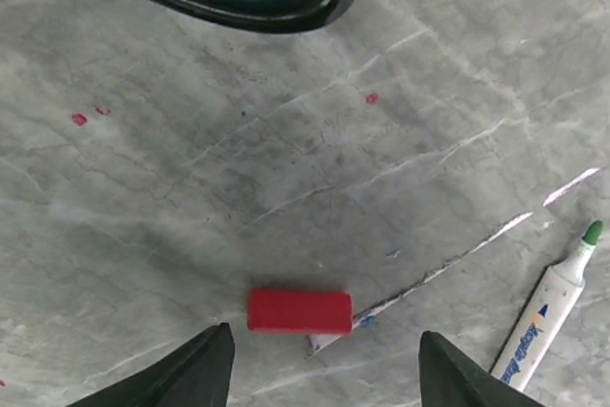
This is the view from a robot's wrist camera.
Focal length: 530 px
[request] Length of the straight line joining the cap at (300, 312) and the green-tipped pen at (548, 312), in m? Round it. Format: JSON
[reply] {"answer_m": 0.08}
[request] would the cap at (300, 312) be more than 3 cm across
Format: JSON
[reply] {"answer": false}
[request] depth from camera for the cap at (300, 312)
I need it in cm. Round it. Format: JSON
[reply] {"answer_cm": 16}
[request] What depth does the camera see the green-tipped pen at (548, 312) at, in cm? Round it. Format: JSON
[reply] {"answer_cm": 18}
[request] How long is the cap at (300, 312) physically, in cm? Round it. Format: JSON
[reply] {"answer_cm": 3}
